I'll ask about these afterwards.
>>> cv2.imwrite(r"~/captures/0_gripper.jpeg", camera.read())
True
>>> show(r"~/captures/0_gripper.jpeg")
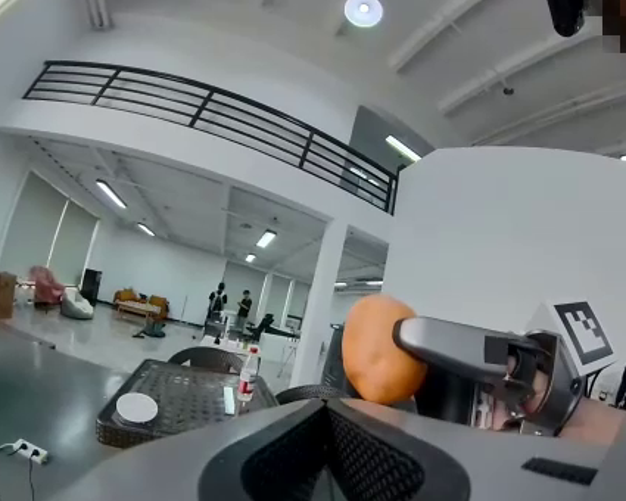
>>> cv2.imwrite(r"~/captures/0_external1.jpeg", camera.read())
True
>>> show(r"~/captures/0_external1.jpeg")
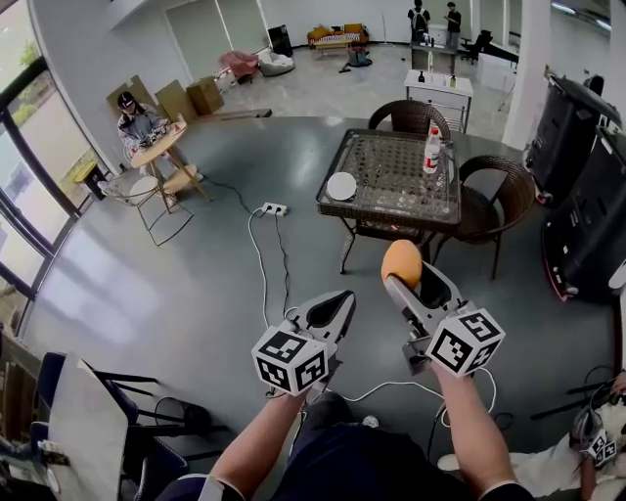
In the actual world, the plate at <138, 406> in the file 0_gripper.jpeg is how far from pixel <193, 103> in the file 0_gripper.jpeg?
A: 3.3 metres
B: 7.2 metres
A
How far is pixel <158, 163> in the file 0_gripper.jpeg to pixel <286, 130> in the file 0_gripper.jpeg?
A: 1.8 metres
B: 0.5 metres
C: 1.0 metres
A
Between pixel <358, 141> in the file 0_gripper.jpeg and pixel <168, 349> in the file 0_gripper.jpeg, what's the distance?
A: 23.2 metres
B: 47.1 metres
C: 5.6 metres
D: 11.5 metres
C
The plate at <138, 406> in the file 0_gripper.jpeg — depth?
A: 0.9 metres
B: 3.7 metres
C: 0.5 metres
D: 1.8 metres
C
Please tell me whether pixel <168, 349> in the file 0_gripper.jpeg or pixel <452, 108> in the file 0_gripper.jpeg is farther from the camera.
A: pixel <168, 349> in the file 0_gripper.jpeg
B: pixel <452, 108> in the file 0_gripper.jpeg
B
